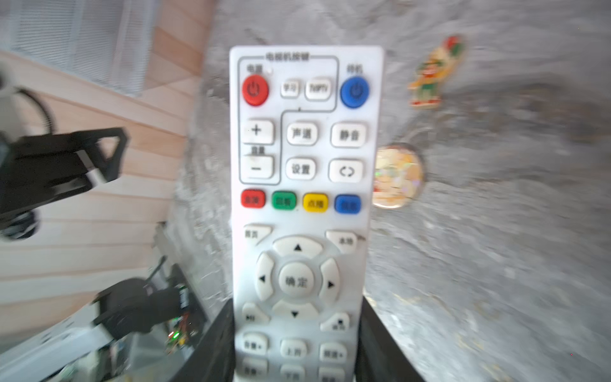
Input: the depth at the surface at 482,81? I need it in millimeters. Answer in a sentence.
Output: The distance from the camera to the surface at 482,81 is 168 mm.
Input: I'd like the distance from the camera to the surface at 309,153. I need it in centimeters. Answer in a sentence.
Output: The range from the camera to the surface at 309,153 is 7 cm.
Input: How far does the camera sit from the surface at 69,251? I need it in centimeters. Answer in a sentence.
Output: The range from the camera to the surface at 69,251 is 58 cm.
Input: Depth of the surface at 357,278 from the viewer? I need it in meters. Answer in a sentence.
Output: The distance from the camera to the surface at 357,278 is 0.07 m.
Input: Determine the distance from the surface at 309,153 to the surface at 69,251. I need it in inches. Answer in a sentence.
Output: As the crow flies, the surface at 309,153 to the surface at 69,251 is 32 in.
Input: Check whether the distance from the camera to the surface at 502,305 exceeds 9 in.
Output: nope
